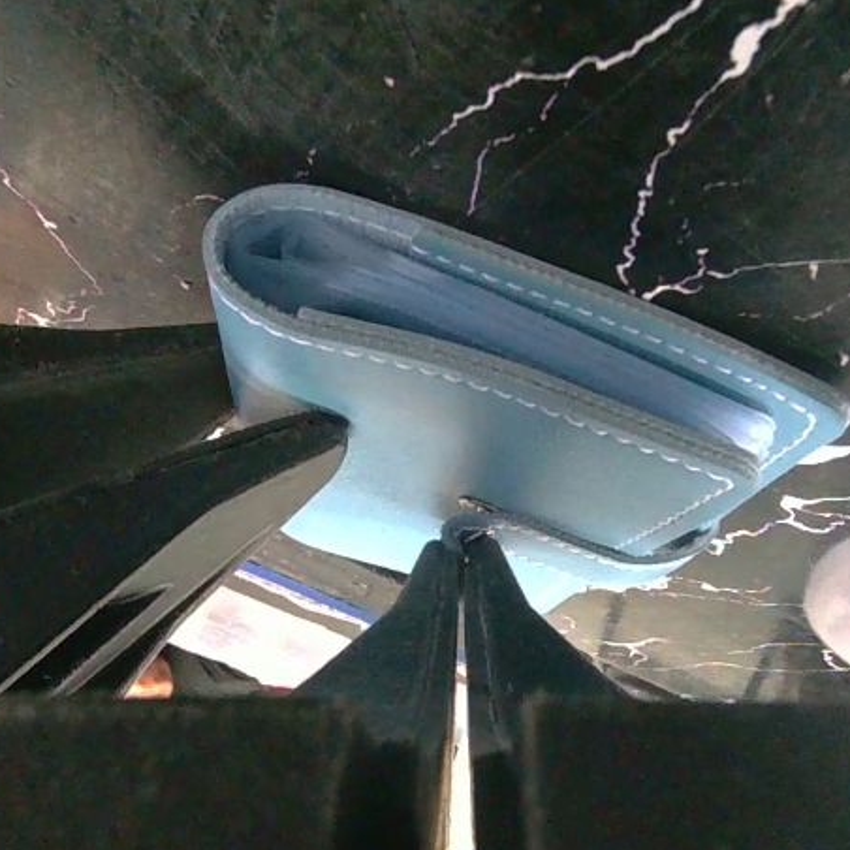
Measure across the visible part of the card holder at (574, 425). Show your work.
Physical span ~ 7.4 cm
Edges: (220, 328), (726, 512)
Span in the image = sqrt((726 - 220)**2 + (512 - 328)**2) = 538 px
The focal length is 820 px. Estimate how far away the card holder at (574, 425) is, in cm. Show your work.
Distance = focal length * physical span / span in the image = 820 * 7.4 / 538 = 11.3 cm
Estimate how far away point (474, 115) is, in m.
0.081
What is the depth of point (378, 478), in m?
0.142
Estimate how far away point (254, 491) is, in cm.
11.4
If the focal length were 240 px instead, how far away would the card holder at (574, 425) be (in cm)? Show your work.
Distance = focal length * physical span / span in the image = 240 * 7.4 / 538 = 3.3 cm
